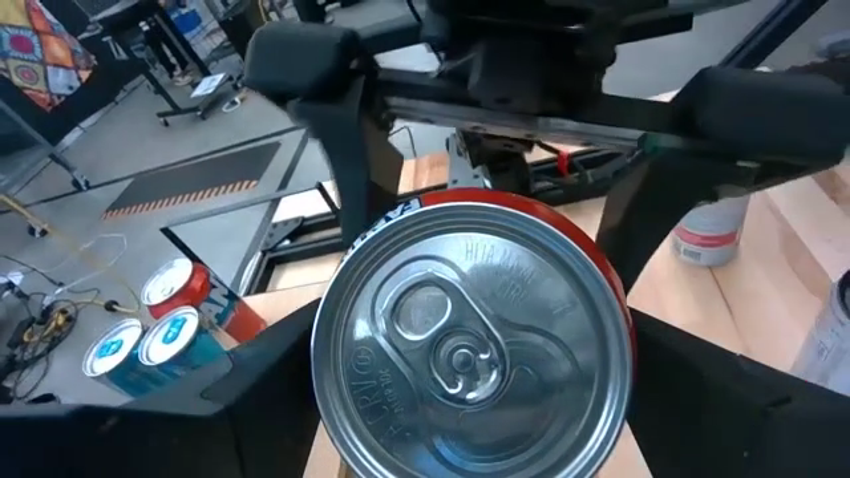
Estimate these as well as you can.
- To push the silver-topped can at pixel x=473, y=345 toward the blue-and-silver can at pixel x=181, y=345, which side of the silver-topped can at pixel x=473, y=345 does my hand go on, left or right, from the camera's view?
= right
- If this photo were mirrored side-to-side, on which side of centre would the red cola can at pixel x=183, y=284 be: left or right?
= right
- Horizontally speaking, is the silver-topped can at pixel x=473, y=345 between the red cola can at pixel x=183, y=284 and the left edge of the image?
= no
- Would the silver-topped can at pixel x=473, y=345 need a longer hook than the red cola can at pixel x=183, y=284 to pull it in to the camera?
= no
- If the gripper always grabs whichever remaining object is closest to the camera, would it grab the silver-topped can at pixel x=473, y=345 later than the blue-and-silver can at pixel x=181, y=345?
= no
